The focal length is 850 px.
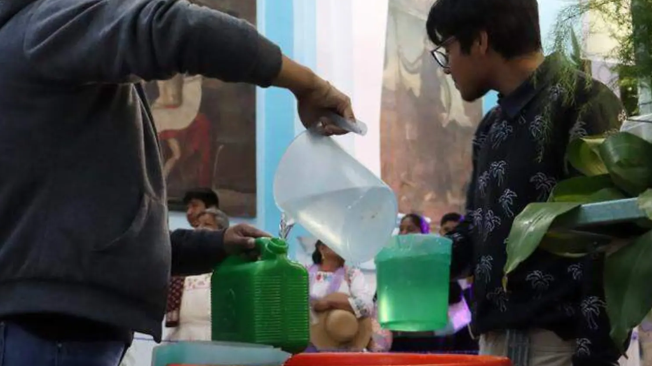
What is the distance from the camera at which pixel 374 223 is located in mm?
1553

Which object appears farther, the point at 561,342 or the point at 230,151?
the point at 230,151

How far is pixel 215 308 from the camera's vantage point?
144 cm

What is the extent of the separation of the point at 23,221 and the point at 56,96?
0.17m

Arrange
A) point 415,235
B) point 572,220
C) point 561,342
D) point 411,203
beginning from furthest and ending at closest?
point 411,203
point 415,235
point 561,342
point 572,220

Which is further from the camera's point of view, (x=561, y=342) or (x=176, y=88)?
(x=176, y=88)

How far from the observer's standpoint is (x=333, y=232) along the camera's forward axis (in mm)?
1581

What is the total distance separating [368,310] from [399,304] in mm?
2616

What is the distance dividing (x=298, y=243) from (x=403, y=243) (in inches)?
159

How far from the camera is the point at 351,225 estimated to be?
1.57 meters

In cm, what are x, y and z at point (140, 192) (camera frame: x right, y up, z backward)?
(-26, -1, -119)

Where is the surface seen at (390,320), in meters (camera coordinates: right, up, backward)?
(0.17, -0.37, -2.27)

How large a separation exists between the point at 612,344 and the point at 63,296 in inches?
32.2

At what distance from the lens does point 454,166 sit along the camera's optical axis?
27.9ft

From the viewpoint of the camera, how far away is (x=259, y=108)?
6442 millimetres

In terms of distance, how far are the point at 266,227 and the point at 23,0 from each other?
5168 millimetres

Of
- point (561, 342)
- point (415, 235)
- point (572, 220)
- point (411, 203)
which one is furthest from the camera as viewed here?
point (411, 203)

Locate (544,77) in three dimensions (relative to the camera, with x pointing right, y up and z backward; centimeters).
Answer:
(40, 19, -156)

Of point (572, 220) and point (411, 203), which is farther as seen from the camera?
point (411, 203)

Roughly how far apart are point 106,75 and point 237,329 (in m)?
0.49

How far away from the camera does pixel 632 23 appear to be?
1207 millimetres

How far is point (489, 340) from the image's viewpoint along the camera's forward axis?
5.10 feet

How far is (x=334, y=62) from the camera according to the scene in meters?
6.85
